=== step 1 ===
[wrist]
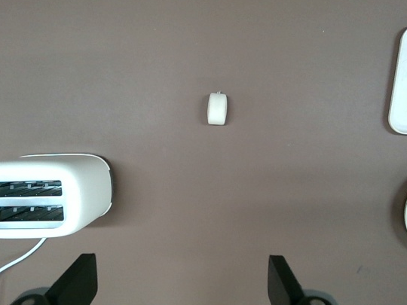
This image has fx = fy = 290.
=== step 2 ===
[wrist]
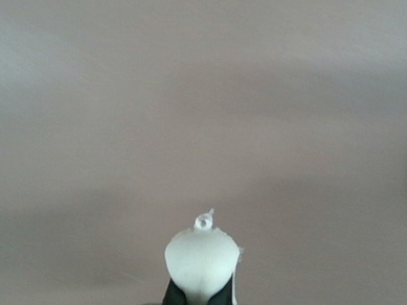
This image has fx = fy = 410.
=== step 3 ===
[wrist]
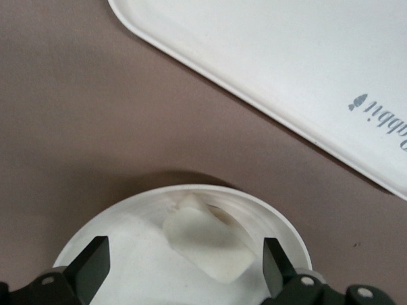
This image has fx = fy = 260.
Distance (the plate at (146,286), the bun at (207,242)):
7.1 cm
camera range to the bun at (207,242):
17.4 cm
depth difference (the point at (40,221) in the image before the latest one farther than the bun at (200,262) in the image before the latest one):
12.2 cm
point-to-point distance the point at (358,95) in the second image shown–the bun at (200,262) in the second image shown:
17.4 cm
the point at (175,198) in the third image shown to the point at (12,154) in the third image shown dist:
11.2 cm
